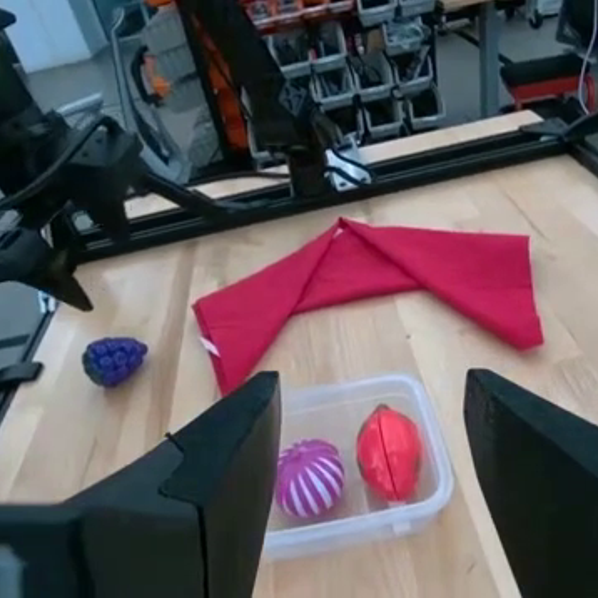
Operator: Horizontally, is the red fruit at (390, 440) to the left or right of the gripper in the frame?
Robot: right
Operator: Horizontally in the frame, is the purple-and-white striped ball to the right or left of the hand?
Robot: left
Operator: Does forward motion of 130 mm put the gripper's fingertips on the far side of the point level with the purple-and-white striped ball? Answer yes or no.
Robot: no
